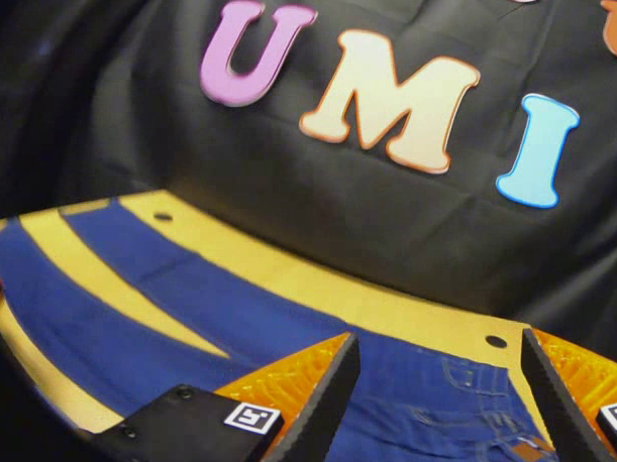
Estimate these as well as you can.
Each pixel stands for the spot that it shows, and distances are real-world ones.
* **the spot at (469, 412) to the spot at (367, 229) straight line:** 49.0 centimeters
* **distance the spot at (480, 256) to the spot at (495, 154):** 27.0 centimeters
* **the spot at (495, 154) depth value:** 57.8 centimeters
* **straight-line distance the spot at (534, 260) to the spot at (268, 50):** 87.1 centimeters
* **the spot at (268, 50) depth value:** 66.8 centimeters
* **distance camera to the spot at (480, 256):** 66.1 centimeters
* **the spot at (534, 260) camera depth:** 63.2 centimeters
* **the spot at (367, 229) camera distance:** 73.9 centimeters
